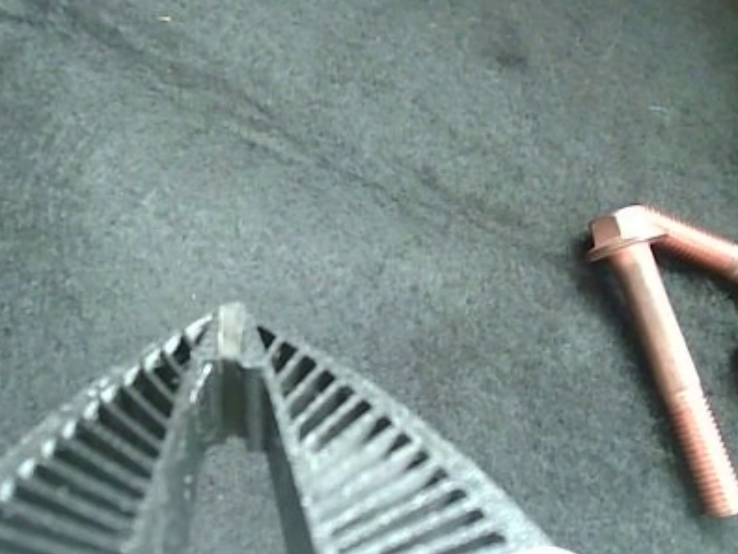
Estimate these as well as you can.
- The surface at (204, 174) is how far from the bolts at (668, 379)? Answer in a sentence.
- The actual distance between the bolts at (668, 379) and the surface at (204, 174) is close to 11.6 centimetres.
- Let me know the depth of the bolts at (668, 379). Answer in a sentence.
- The camera sees the bolts at (668, 379) at a depth of 20.3 centimetres.
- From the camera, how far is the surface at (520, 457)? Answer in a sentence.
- By my estimate, the surface at (520, 457) is 18.9 centimetres from the camera.
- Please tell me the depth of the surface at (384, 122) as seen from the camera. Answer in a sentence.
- The estimated depth of the surface at (384, 122) from the camera is 20.6 centimetres.
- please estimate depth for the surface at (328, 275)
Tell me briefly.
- The depth of the surface at (328, 275) is 18.7 centimetres.
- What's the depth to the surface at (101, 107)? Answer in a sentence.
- From where the picture was taken, the surface at (101, 107) is about 18.0 centimetres away.
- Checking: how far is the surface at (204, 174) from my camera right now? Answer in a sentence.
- The surface at (204, 174) has a depth from the camera of 18.3 centimetres.
